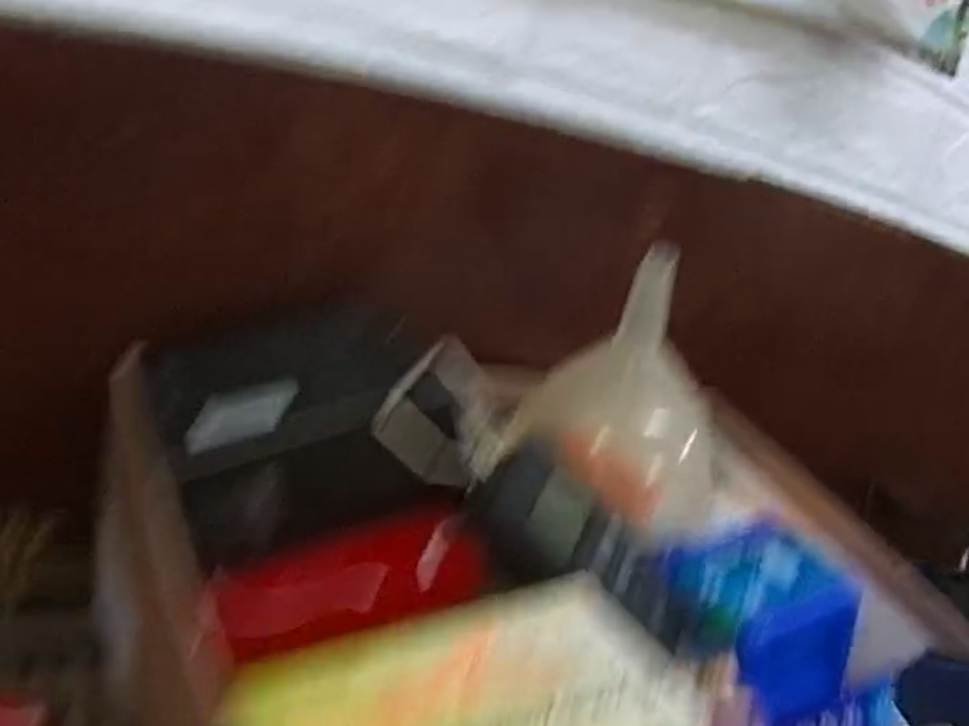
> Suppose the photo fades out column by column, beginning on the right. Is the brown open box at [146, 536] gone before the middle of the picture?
no
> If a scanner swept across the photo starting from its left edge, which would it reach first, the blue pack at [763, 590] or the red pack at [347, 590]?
the red pack
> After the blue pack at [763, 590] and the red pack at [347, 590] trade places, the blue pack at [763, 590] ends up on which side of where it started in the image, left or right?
left
